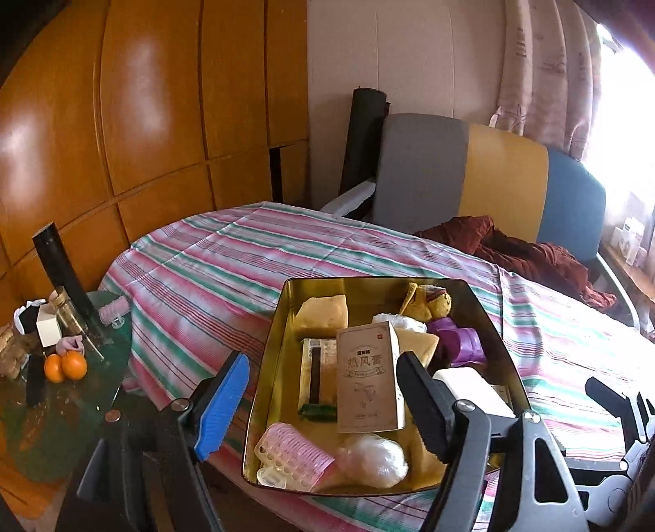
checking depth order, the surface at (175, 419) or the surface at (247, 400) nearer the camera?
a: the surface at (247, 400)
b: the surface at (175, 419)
b
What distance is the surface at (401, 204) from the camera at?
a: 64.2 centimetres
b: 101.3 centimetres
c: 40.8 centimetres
b
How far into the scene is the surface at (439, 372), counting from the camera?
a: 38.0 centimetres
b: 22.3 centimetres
b
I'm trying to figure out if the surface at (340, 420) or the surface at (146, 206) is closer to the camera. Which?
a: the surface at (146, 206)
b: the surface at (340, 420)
b
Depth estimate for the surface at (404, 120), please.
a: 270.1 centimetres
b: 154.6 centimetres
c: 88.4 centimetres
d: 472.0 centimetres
c
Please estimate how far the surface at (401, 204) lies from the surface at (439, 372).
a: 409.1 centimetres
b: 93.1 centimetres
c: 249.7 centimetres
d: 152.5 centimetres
b
